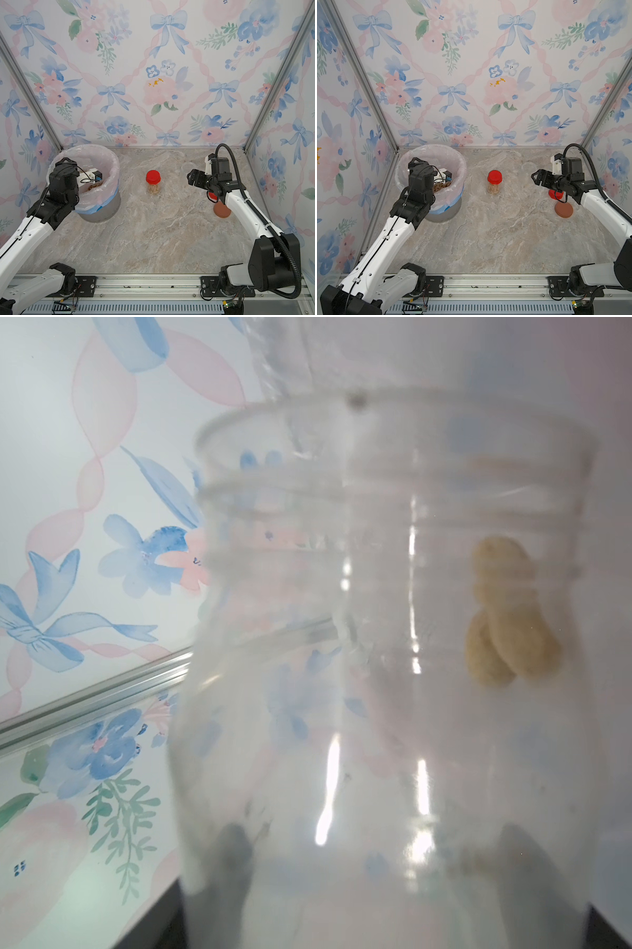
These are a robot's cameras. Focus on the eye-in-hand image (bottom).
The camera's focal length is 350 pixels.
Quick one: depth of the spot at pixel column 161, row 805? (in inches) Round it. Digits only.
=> 19
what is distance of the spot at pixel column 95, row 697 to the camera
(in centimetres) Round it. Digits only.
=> 61
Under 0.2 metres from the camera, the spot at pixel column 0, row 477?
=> no
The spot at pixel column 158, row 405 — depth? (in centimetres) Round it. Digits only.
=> 41
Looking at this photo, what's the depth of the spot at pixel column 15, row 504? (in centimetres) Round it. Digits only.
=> 44
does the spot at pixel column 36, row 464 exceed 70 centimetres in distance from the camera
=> no
